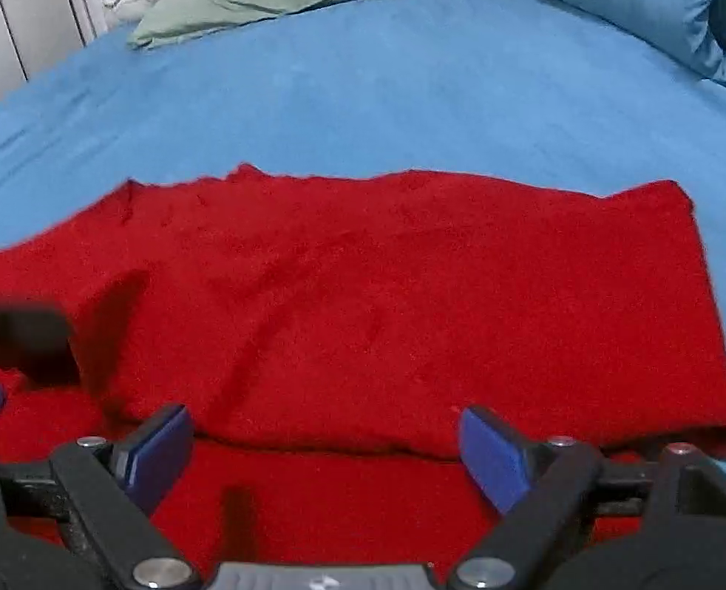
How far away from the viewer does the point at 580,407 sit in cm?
16.4

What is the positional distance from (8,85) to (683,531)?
66.58 inches

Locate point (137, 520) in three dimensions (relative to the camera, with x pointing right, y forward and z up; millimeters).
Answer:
(-31, 69, -32)

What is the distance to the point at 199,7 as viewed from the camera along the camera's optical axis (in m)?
1.071

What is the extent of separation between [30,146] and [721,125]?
83.6cm

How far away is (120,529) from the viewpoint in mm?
67

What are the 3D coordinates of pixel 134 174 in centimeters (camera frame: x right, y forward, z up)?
(-21.7, 49.4, 11.6)

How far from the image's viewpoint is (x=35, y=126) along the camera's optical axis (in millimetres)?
767

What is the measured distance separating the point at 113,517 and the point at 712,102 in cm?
52.2

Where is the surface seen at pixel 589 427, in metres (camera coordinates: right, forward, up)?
(0.070, 0.157, -0.040)

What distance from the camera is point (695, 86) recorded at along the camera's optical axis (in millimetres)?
428

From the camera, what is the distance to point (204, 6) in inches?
42.01

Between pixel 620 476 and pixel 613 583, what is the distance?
0.119 feet

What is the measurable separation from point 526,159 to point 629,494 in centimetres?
33.5

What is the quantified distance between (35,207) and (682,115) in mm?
608

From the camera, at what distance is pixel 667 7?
0.401 meters

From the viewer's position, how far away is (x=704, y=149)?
351 mm

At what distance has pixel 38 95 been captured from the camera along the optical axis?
962 millimetres
